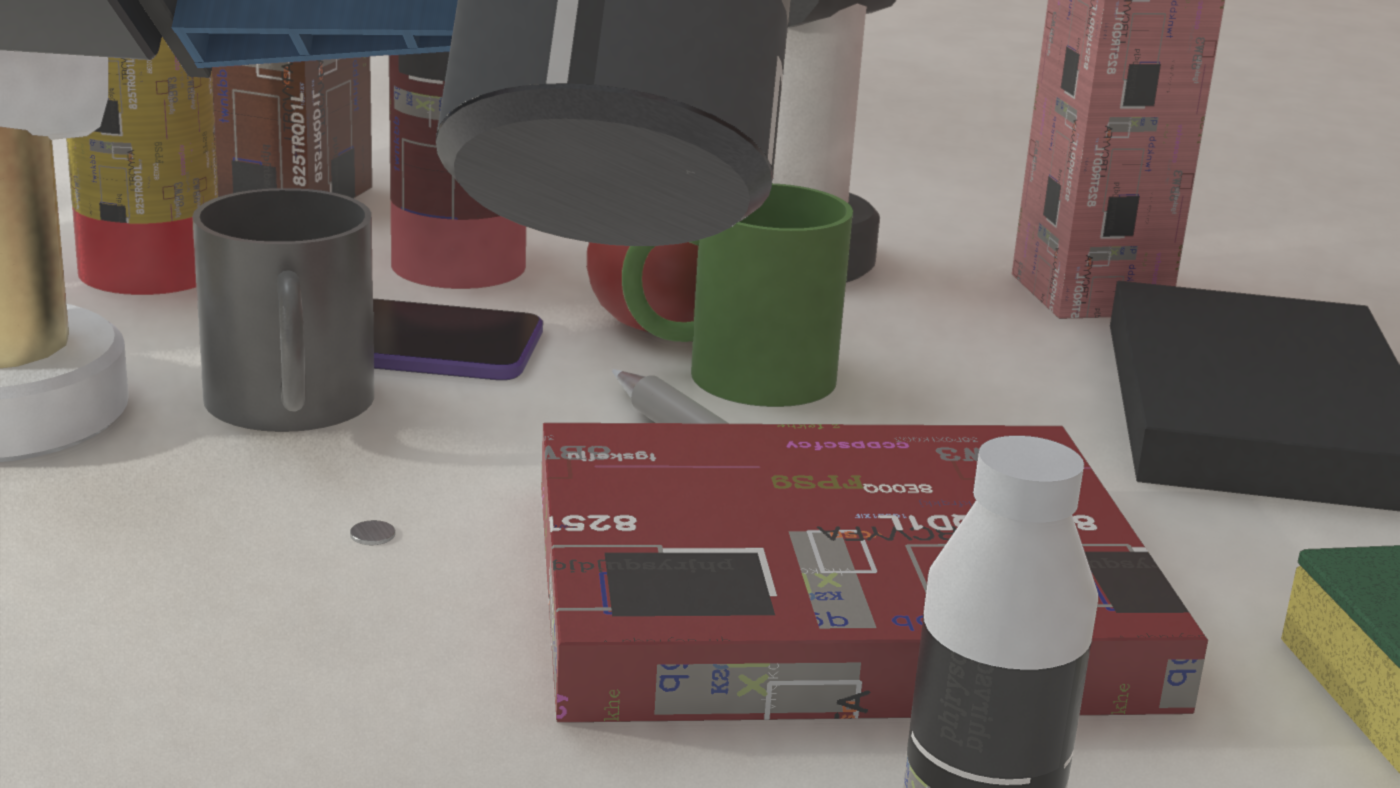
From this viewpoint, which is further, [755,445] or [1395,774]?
[755,445]

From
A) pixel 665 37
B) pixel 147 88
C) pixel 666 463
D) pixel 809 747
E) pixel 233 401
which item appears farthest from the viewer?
pixel 147 88

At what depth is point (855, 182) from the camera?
1.237 m

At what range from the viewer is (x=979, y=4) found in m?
1.805

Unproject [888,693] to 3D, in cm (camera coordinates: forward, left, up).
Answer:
(64.4, -6.6, -10.5)

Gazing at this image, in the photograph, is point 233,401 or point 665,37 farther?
point 233,401

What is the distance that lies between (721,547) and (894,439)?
0.421 ft

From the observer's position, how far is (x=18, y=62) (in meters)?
0.742

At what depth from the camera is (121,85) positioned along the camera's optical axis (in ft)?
3.055

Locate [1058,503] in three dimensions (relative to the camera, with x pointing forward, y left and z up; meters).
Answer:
(0.521, -0.102, -0.031)

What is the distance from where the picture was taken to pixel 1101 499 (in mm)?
746

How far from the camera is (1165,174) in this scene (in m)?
0.999

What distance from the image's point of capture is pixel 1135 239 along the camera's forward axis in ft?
3.319

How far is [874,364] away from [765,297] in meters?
0.103

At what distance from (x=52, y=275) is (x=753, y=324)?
316mm

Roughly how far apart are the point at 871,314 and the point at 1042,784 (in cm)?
48.9

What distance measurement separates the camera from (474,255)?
1.006m
